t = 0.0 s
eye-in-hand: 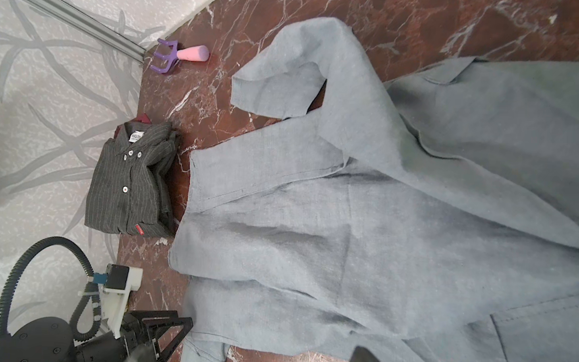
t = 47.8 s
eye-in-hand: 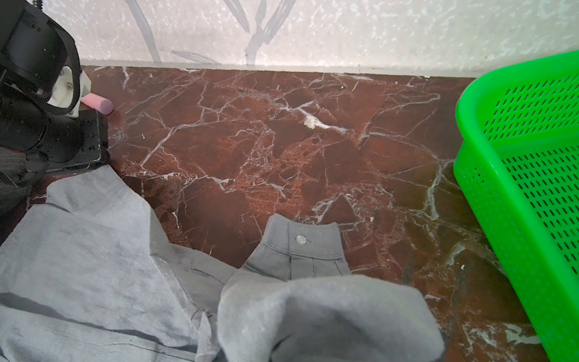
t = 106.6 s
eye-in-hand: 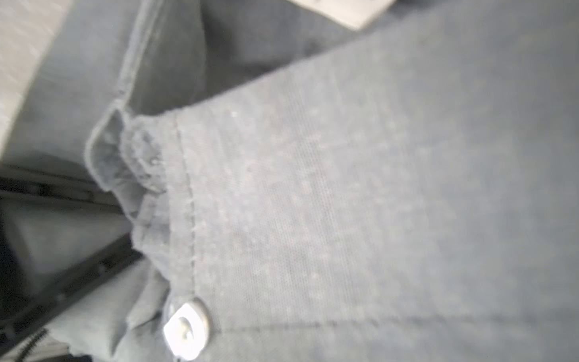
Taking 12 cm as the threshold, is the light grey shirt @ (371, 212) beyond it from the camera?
Nope
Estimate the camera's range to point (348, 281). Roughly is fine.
5 cm
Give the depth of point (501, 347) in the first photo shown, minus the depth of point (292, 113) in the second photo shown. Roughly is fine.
-22 cm
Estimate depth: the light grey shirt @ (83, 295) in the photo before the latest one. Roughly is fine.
30 cm
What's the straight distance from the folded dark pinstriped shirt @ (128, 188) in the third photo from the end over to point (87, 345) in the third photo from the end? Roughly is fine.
31 cm
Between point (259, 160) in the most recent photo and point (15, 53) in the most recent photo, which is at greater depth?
Point (15, 53) in the most recent photo
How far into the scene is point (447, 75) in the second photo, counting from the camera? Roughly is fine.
48 cm
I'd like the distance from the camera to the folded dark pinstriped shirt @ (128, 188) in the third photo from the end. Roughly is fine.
52 cm
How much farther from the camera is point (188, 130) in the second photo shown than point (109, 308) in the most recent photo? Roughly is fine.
34 cm
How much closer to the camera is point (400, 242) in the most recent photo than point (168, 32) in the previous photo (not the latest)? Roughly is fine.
45 cm
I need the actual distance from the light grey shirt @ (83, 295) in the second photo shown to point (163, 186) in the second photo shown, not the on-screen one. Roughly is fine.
17 cm
